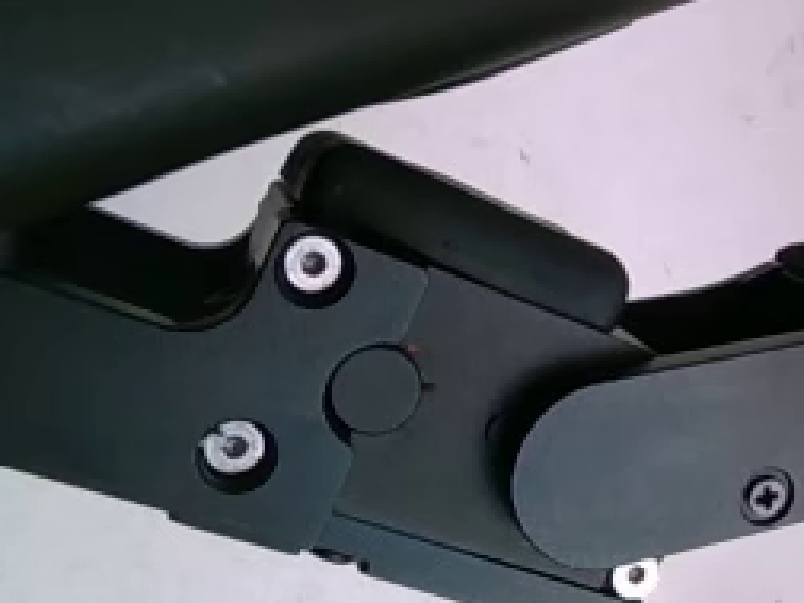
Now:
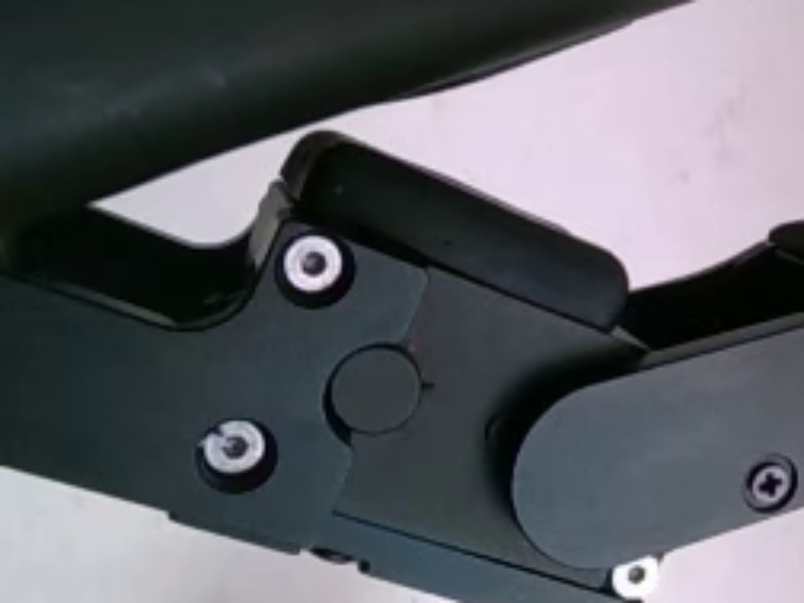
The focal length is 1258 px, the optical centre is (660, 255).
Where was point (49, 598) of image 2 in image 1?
out of view
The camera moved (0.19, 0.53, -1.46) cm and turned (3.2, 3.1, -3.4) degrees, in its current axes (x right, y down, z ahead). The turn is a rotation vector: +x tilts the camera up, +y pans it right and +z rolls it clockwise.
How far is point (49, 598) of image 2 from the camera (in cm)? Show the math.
Match in image 1: out of view, so can't triangulate
Depth by eye ≈ 18.6 cm
